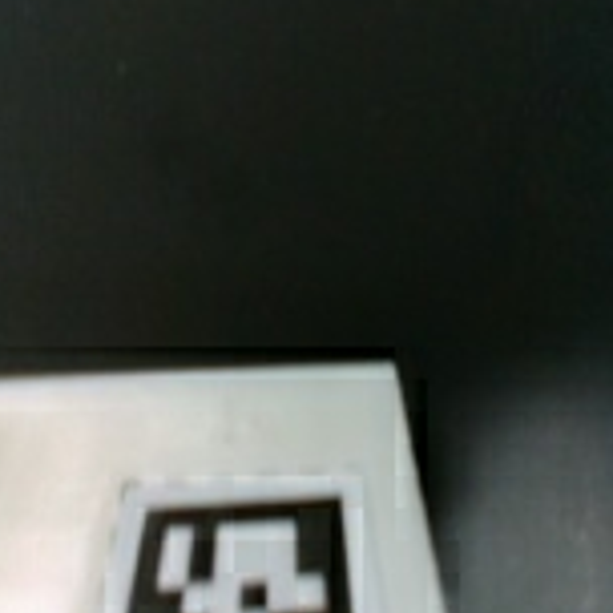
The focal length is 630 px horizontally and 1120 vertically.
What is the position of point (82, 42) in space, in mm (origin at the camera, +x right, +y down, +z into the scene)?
(-30, -20, 86)

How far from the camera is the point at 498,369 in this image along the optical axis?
0.087 meters

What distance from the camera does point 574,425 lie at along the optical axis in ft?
0.287

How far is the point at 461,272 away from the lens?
0.281ft

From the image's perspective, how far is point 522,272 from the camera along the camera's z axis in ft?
0.278

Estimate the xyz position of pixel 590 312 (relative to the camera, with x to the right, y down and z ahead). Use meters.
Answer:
(0.038, 0.000, 0.085)

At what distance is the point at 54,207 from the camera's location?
0.091 m

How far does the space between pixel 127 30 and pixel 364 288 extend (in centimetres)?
3.7

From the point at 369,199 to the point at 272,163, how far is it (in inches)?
0.52

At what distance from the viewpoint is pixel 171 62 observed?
0.085m

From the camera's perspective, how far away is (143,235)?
0.090m

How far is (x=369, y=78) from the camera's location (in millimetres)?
83

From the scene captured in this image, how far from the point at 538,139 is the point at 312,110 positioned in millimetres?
29

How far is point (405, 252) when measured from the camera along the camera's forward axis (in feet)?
0.282

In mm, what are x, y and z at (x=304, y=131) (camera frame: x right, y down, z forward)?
(0, -13, 85)

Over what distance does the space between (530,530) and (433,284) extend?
0.025 metres
